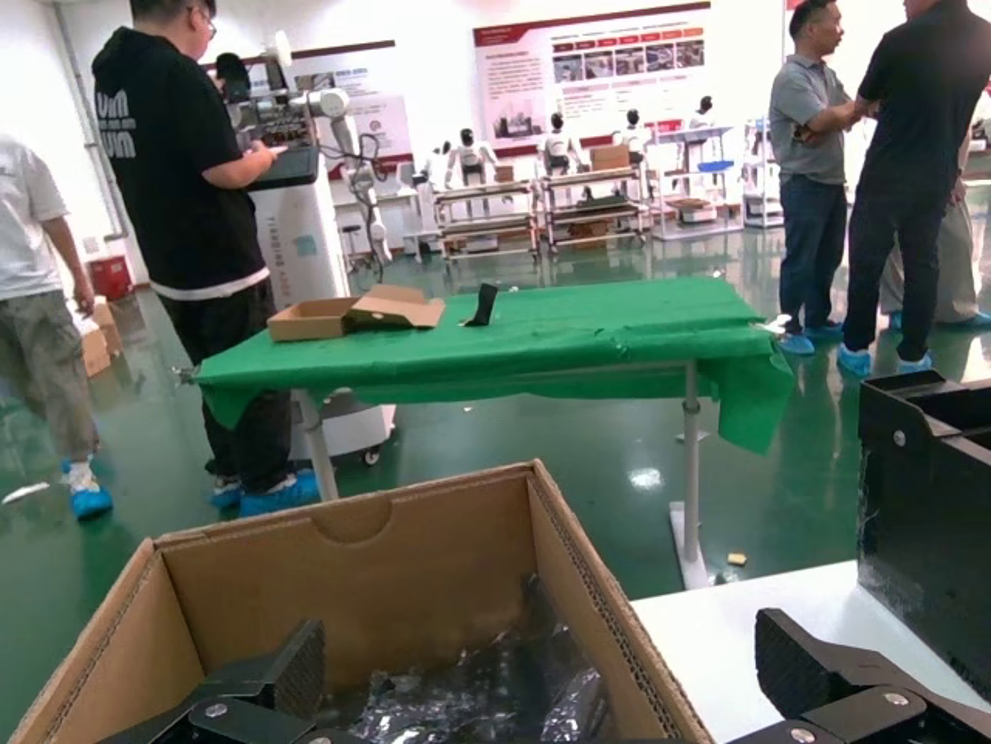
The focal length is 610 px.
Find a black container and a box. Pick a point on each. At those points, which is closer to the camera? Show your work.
Black container: at (923, 551), depth ~ 39.8 cm
Box: at (387, 306), depth ~ 148.9 cm
Comparison: 39.8 < 148.9
Closer to the camera: black container
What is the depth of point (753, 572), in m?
1.504
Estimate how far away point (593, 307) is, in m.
1.389
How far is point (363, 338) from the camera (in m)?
1.395
